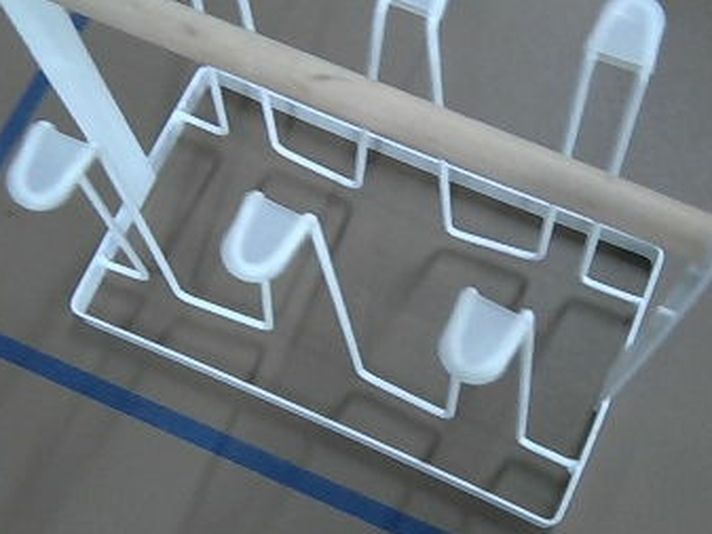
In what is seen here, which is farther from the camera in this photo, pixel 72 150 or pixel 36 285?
pixel 36 285

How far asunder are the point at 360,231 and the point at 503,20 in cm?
13.0

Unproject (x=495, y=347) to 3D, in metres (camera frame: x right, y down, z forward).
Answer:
(0.038, 0.022, 0.266)

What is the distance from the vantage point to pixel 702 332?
1.385ft

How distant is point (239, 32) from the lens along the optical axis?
0.283 meters

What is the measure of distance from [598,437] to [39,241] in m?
0.267

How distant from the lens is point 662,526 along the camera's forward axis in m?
0.397

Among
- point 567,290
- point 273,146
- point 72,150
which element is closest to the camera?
point 72,150

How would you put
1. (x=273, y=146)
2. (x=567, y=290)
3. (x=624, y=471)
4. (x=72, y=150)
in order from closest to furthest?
(x=72, y=150)
(x=624, y=471)
(x=567, y=290)
(x=273, y=146)

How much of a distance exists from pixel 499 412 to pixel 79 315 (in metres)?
0.191

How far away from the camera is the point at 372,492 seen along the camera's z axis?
0.409 meters

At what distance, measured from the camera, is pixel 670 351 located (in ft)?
1.380

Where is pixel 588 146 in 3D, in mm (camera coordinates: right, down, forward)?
(108, -56, 457)

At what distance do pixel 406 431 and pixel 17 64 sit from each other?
262mm

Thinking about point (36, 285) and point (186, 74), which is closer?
point (36, 285)

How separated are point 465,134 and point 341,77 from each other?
0.126ft

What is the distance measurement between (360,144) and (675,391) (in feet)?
0.582

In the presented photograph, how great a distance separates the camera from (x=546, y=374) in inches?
16.53

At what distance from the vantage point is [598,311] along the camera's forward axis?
0.428 m

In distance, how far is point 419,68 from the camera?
18.69 inches

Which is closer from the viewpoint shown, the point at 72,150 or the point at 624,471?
the point at 72,150

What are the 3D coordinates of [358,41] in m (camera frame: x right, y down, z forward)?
(0.001, -0.109, 0.482)

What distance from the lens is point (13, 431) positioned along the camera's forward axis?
427 mm
